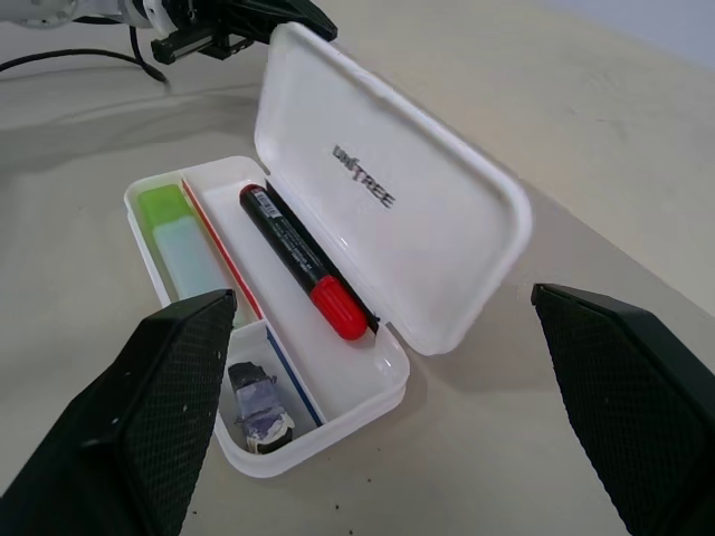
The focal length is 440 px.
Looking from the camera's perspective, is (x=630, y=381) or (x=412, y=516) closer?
(x=630, y=381)

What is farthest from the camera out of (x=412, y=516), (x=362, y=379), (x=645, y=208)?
(x=645, y=208)

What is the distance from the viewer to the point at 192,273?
0.758 ft

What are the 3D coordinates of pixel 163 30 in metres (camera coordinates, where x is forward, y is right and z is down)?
(0.277, -0.120, -0.150)

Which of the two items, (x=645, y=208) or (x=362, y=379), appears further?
(x=645, y=208)

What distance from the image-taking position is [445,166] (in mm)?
195

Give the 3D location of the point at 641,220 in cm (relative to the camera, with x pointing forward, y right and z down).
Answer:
(31.0, 20.6, -3.3)

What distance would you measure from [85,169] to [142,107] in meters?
0.09

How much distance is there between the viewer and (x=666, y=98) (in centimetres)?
46.2

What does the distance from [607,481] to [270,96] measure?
0.27m

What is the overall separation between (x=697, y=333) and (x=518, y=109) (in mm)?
261

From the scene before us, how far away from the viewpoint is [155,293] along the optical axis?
0.765 ft

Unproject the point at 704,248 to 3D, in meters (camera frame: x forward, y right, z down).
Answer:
(0.293, 0.237, -0.013)

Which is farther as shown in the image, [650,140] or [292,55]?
[650,140]

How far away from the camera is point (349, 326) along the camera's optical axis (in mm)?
210

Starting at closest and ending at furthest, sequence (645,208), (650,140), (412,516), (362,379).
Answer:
(412,516)
(362,379)
(645,208)
(650,140)

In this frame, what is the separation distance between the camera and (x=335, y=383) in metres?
0.20

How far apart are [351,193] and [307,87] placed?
0.246 ft

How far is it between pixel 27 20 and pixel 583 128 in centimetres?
43.8

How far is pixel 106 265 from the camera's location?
24.4cm

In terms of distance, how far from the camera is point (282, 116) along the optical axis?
0.28 meters

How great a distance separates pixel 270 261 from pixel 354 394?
9.5 cm

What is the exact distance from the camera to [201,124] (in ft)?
1.15
